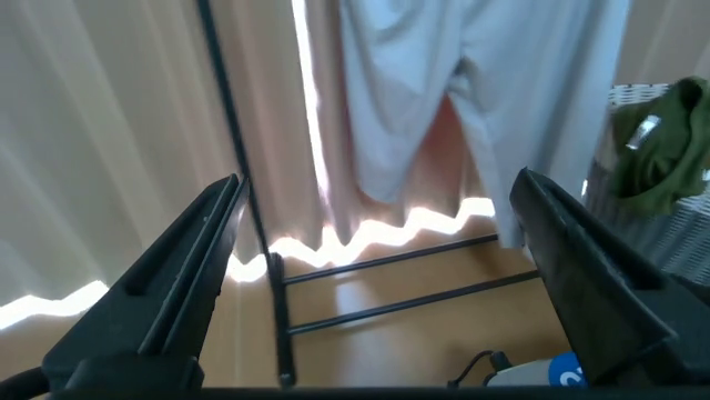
From this vantage point, how far off is the point at (606, 62) (centimetres)? Digits only.
49.4

From this vantage point, how far off is the point at (561, 213) (centimetres)? Digits only.
12.8

From this vantage point, how far off is the point at (105, 156) (centimetres)? Digits only.
83.1

From this vantage point, how far off is the point at (233, 19) (centimetres)? Digits only.
72.9

